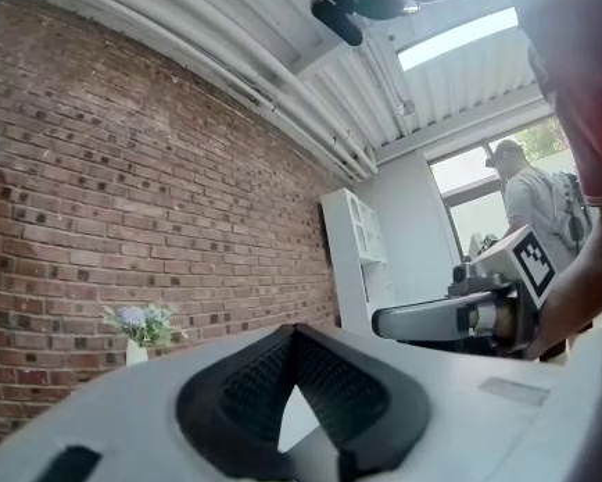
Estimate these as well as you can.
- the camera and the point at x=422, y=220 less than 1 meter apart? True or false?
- false
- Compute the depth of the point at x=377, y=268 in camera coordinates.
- ~2.22 meters
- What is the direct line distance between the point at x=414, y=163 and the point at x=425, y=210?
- ~0.68 meters
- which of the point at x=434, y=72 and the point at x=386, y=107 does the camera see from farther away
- the point at x=386, y=107
